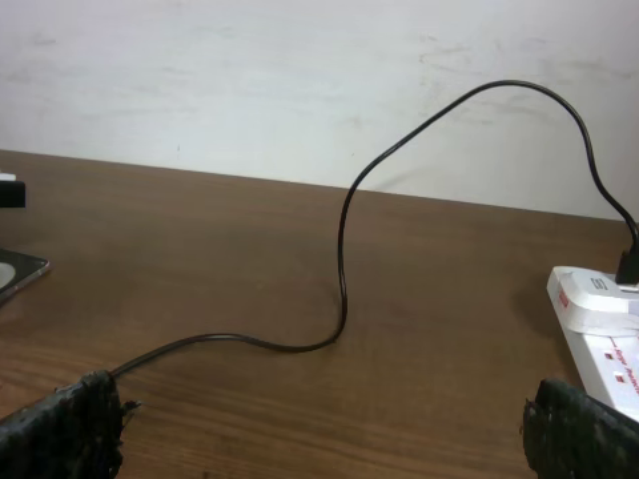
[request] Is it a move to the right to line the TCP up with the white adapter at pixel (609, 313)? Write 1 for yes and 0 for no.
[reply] 1
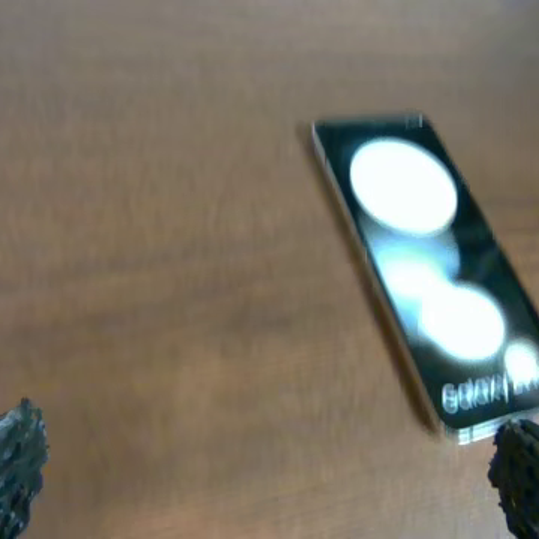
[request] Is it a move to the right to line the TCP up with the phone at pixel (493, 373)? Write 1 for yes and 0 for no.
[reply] 1
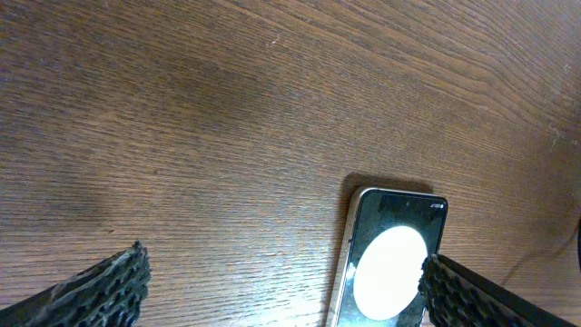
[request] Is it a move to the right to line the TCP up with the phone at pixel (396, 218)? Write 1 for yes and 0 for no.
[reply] 1
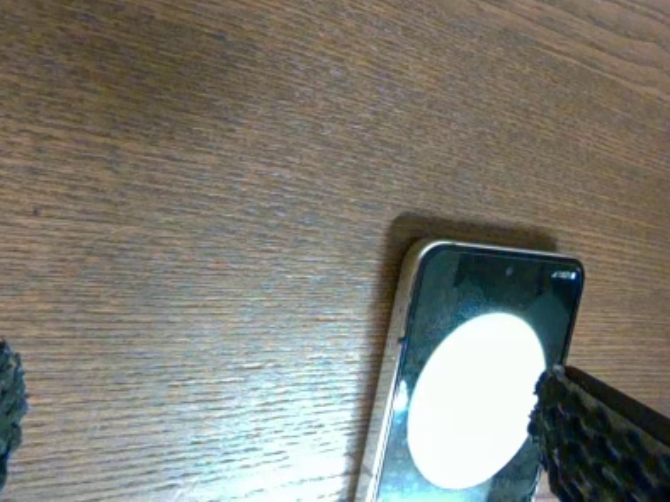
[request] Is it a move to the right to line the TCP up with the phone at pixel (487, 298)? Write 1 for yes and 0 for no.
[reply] 1
